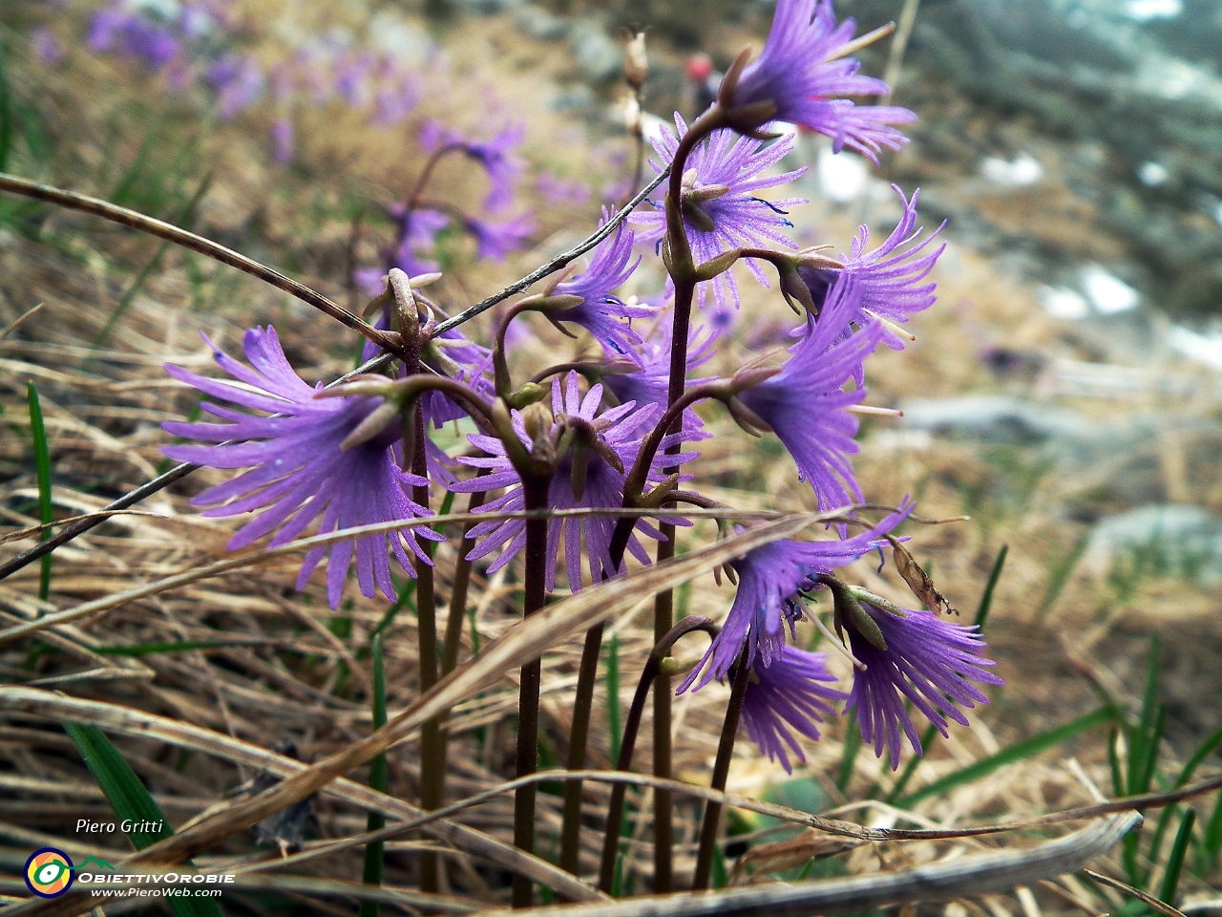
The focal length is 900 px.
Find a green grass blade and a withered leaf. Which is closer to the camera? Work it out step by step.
Green grass blade: pixel (43, 485), depth ≈ 12.5 cm
Withered leaf: pixel (919, 580), depth ≈ 9.3 cm
Comparison: 9.3 < 12.5
Closer to the camera: withered leaf
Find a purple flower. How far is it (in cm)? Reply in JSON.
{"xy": [301, 466], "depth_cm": 8.5}
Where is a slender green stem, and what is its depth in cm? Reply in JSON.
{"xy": [528, 686], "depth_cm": 8.7}
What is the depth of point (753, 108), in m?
0.084
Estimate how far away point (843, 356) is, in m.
0.083
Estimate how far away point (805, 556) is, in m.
0.085
